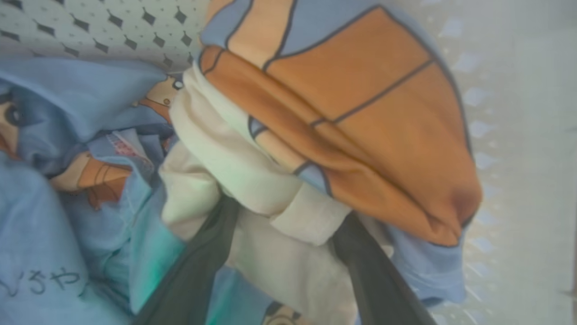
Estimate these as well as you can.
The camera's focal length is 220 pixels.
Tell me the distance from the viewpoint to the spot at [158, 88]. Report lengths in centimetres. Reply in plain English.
The z-distance from the camera to the spot at [158, 88] is 9.8 cm.
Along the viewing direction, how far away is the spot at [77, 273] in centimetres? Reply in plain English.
Measured from the camera, the spot at [77, 273] is 7.9 cm away.
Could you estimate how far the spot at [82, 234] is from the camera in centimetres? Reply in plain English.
Measured from the camera, the spot at [82, 234] is 8.5 cm away.
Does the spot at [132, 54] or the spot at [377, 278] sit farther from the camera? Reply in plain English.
Comparing the spot at [377, 278] and the spot at [132, 54], the more distant object is the spot at [132, 54].
